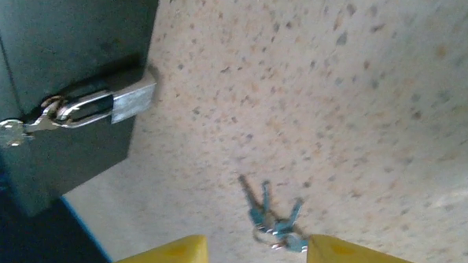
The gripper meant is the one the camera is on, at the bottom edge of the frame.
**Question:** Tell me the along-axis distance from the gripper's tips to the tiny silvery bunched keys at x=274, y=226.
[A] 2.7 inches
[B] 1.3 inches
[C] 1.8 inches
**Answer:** [A] 2.7 inches

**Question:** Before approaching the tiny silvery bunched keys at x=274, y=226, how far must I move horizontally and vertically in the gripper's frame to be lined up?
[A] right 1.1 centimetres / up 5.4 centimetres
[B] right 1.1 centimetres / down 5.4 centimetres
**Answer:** [B] right 1.1 centimetres / down 5.4 centimetres

